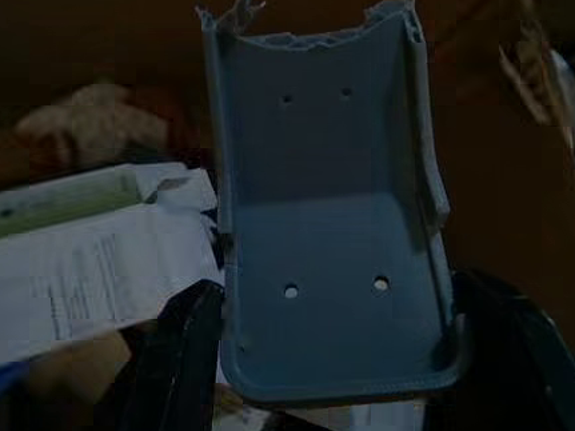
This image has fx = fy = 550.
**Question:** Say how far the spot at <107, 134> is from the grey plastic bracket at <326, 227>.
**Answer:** ~246 millimeters

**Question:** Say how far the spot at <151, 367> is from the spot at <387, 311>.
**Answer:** ~52 millimeters

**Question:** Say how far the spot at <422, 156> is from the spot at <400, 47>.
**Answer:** ~29 millimeters

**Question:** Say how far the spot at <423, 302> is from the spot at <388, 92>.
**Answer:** ~51 millimeters

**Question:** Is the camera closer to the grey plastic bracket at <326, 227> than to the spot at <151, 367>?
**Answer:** no

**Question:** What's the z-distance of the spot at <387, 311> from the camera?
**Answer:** ~113 millimeters

